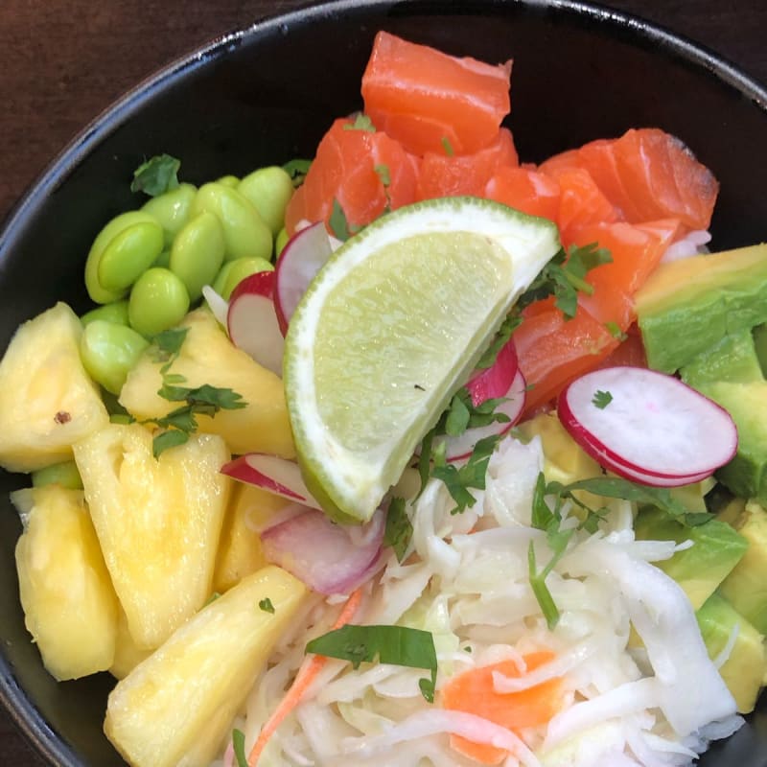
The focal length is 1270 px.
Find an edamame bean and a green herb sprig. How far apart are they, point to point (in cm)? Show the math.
Edamame bean: pixel (102, 246), depth ≈ 20.6 cm
Green herb sprig: pixel (383, 649), depth ≈ 18.0 cm
Gap in the image plane ≈ 7.5 cm
Depth gap = 20.6 − 18.0 = 2.6 cm
Distance = √(gap in the image plane² + depth gap²) = √(7.5² + 2.6²) = 7.9 cm
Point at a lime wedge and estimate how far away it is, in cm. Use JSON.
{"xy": [399, 338], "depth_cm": 17.7}
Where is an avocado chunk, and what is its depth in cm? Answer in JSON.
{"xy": [698, 556], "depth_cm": 18.3}
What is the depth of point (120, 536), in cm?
18.3
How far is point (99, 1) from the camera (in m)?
0.237
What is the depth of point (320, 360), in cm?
17.2
